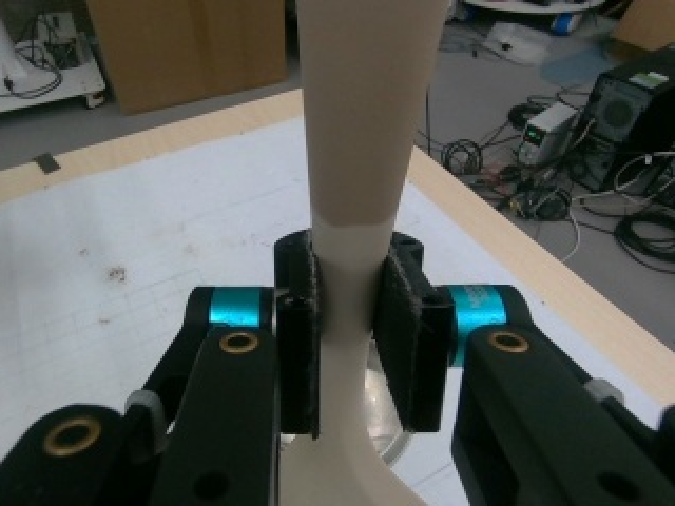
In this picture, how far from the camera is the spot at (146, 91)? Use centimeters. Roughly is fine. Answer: 184
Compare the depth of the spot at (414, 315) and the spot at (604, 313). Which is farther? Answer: spot at (604, 313)
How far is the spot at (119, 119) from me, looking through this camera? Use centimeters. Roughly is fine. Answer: 184
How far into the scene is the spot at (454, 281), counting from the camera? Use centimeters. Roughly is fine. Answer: 45
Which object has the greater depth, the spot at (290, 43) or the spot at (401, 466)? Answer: spot at (290, 43)
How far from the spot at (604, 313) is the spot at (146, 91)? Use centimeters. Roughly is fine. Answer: 189
